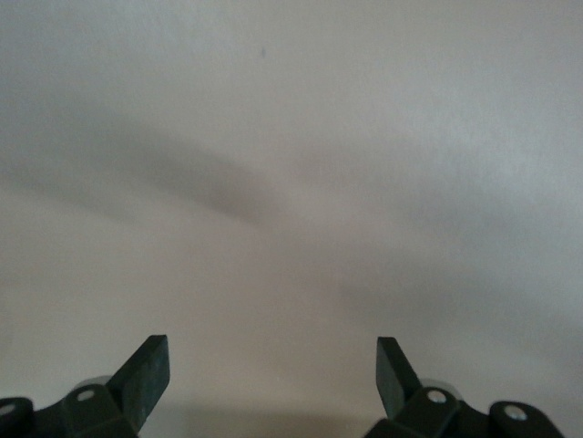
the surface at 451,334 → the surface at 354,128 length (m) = 0.210
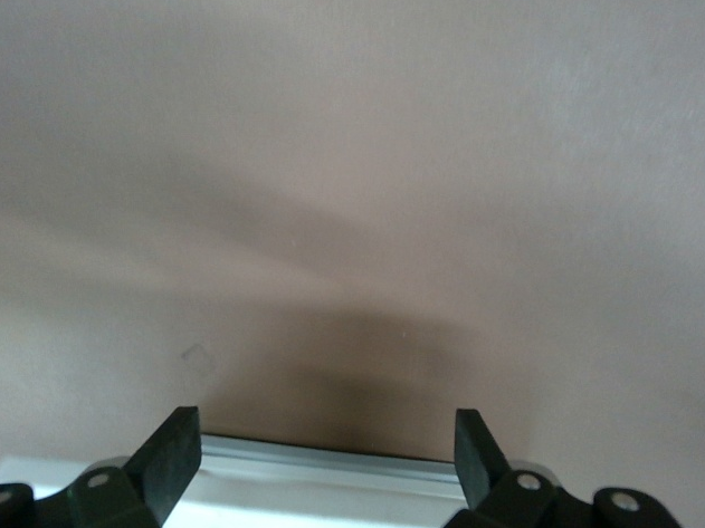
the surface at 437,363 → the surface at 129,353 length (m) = 0.228
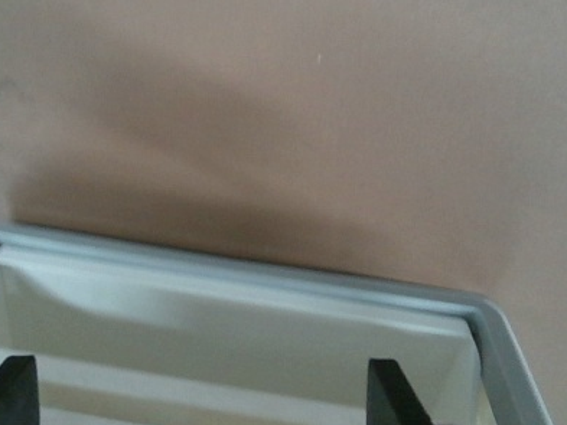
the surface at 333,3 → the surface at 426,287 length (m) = 0.154
